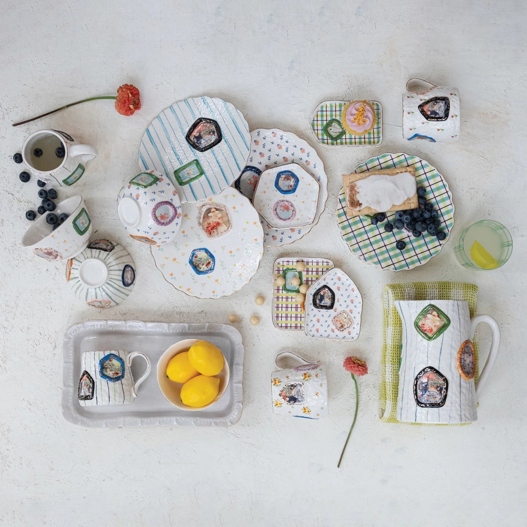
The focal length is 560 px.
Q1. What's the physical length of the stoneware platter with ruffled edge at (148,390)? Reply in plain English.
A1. I'd guess 31.6 cm.

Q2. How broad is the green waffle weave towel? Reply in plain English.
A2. 18.0 cm, roughly.

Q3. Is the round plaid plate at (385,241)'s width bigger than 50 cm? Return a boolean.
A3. False

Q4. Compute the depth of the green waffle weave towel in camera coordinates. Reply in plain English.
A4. Roughly 95.3 cm.

